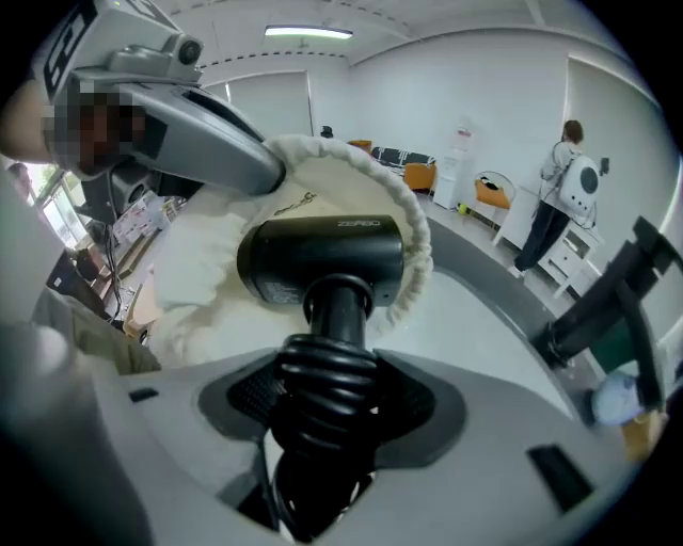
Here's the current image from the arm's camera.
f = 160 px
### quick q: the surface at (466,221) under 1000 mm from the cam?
no

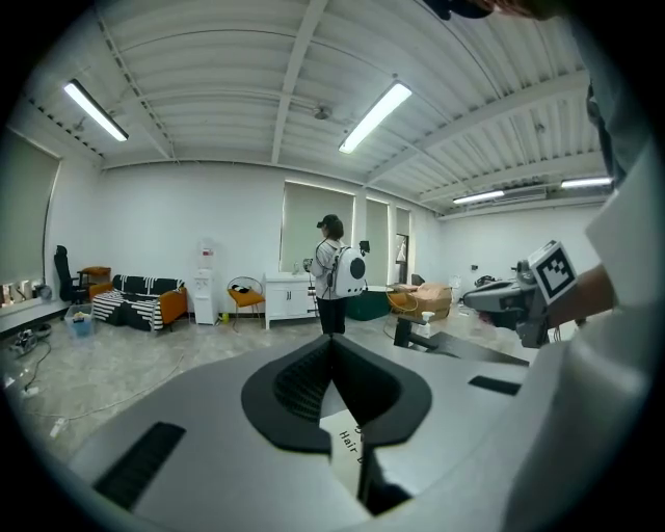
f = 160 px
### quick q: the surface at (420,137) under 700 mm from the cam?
no

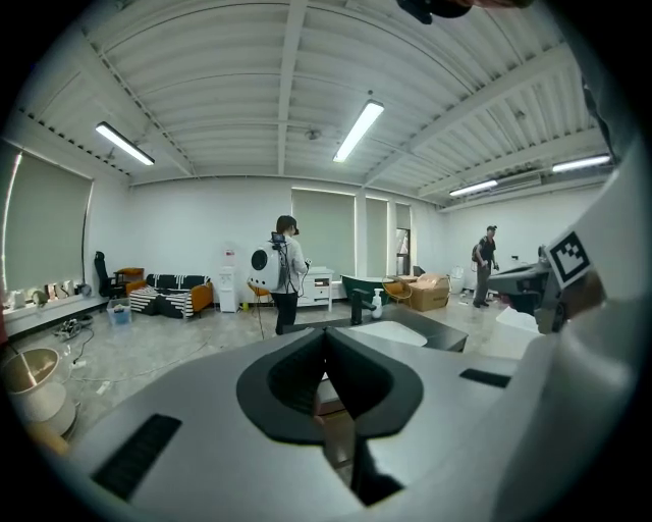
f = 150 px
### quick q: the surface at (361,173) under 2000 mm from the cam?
no

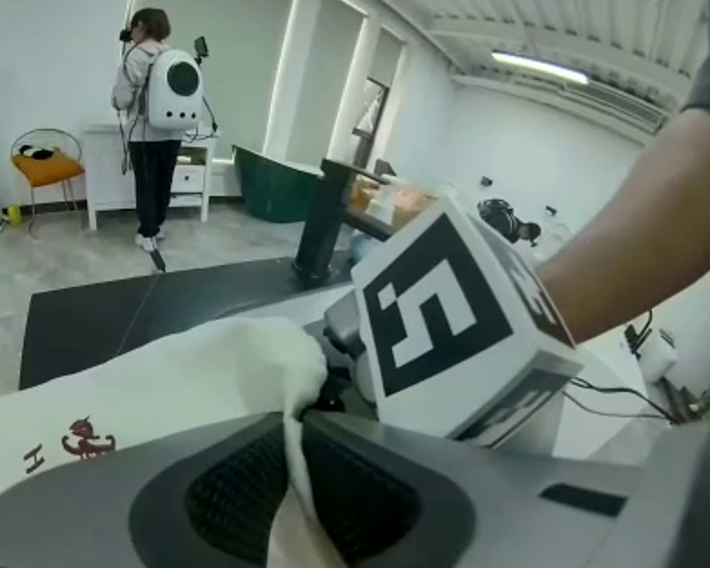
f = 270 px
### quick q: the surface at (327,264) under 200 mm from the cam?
no

